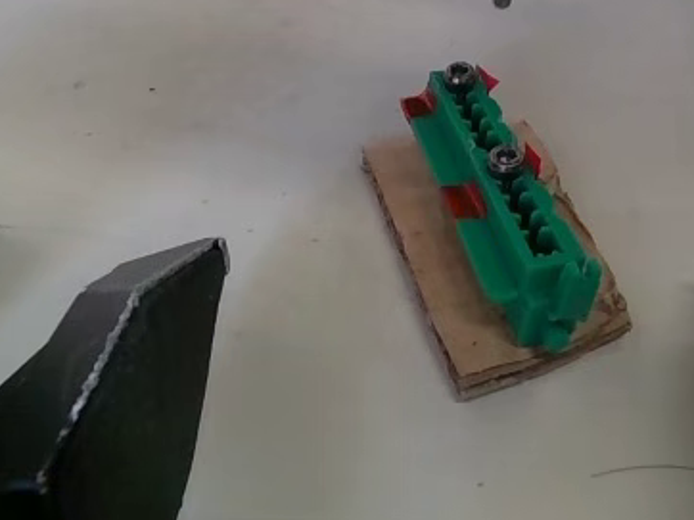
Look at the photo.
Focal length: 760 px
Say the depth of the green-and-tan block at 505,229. ~95mm.
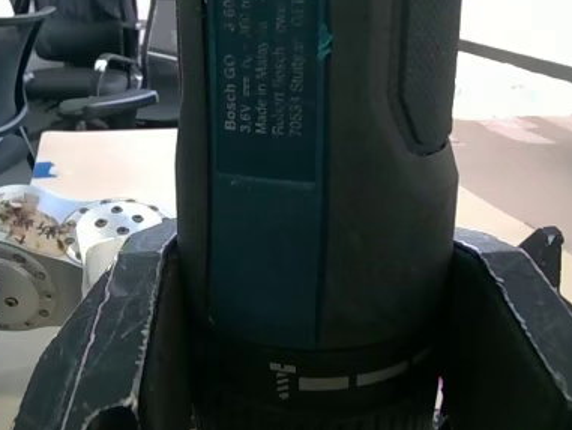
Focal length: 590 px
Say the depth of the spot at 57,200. ~281mm.
